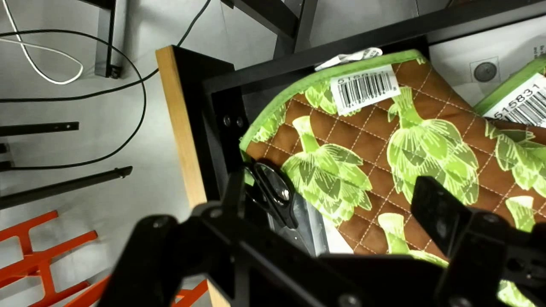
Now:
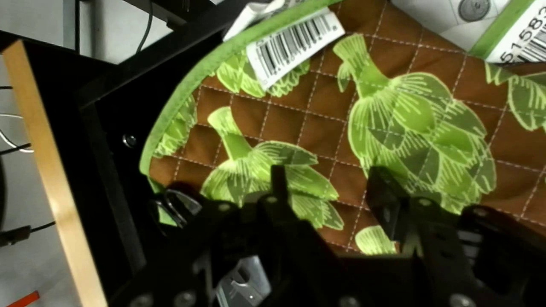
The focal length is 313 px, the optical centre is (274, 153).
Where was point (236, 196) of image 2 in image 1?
[304, 176]
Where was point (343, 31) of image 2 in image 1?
[398, 84]
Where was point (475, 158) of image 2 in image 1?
[468, 181]
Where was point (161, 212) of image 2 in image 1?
[247, 177]
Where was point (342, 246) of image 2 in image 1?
[368, 220]
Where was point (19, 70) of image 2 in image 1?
[169, 68]
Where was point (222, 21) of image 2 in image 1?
[317, 60]
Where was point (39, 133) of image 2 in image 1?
[179, 113]
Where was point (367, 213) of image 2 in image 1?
[389, 204]
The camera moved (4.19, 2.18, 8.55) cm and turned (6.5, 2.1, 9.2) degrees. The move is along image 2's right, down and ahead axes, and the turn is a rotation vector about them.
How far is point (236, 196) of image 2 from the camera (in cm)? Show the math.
Match in image 1: (304, 176)
Lens distortion: small
With the camera's turn undone = (304, 176) rotated by (-6.5, -2.1, -9.2) degrees = (299, 208)
Parallax in x = 299 - 236 = 63 px
Pixels from centre = 299 - 274 = 25 px
Depth = (focal length * move right - pixels from centre * move ahead) / parallax = (313 * 4.19 - 25 * 8.55) / 63 = (1311.47 - 213.75) / 63 = 1097.72 / 63 = 17.4 cm
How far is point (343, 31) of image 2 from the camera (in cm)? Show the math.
Match in image 1: (398, 84)
Lens distortion: small
With the camera's turn undone = (398, 84) rotated by (-6.5, -2.1, -9.2) degrees = (373, 104)
Parallax in y = 104 - 31 = 73 px
Pixels from centre = 104 - 153 = -49 px
Depth = (focal length * move down - pixels from centre * move ahead) / parallax = (313 * 2.18 - (-49) * 8.55) / 73 = (682.34 - (-418.95)) / 73 = 1101.29 / 73 = 15.1 cm
